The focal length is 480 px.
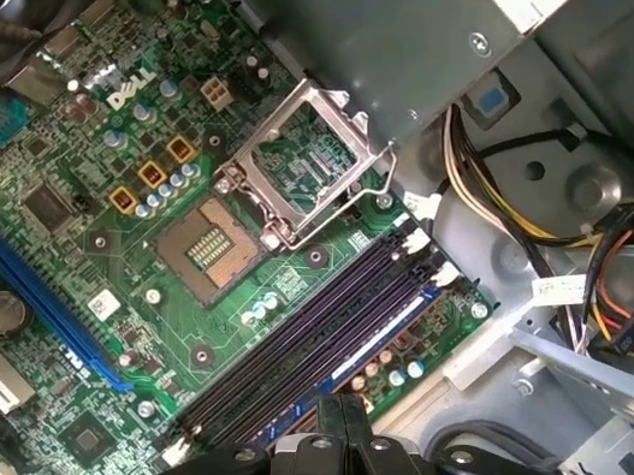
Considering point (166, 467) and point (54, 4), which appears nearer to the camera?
point (54, 4)

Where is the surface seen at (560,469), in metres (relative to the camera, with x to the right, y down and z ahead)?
(0.102, 0.097, 0.194)

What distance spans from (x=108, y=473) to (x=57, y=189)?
0.144 metres

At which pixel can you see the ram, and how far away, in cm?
(379,334), 21.1 cm

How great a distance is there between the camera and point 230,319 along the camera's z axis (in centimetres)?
23.2

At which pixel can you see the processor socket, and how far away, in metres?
(211,243), 0.231 metres

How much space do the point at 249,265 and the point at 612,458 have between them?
179 millimetres

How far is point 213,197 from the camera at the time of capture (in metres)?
0.228

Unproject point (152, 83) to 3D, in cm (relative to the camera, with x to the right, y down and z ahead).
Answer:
(-8.0, -7.4, 23.1)

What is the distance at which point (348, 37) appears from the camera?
0.550 ft

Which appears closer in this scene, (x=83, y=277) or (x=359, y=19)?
(x=359, y=19)

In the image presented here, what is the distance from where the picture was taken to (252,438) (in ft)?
0.722

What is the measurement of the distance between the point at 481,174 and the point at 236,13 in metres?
0.142

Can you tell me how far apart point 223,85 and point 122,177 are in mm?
66

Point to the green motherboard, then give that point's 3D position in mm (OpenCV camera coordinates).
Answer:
[104, 197], at (-104, -19, 230)

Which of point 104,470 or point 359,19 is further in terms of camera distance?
point 104,470

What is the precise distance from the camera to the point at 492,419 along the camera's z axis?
0.250 meters

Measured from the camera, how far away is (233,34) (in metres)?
0.233

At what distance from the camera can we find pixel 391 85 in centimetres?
16.5

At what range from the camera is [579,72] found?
0.241 m
